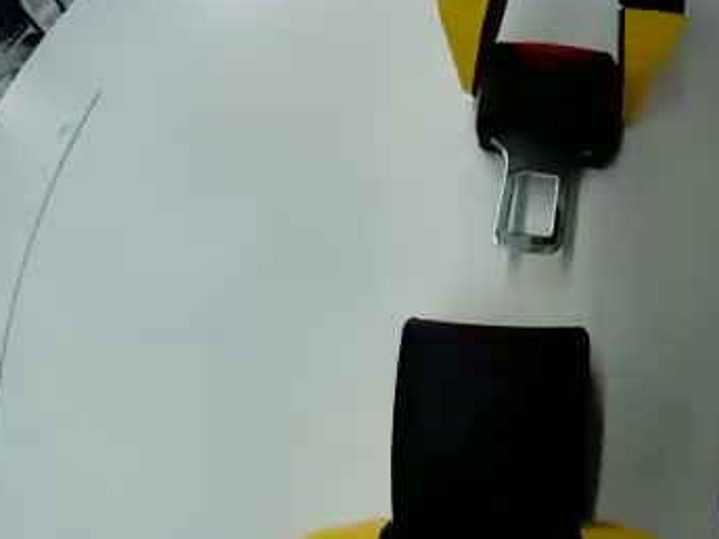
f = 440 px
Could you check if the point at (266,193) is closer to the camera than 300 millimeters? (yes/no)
yes
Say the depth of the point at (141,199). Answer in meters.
0.220 meters
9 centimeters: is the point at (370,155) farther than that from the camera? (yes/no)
yes
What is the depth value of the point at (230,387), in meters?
0.160 meters
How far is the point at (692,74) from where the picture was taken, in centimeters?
14.1 centimeters
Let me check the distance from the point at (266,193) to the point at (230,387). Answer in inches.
3.2 inches
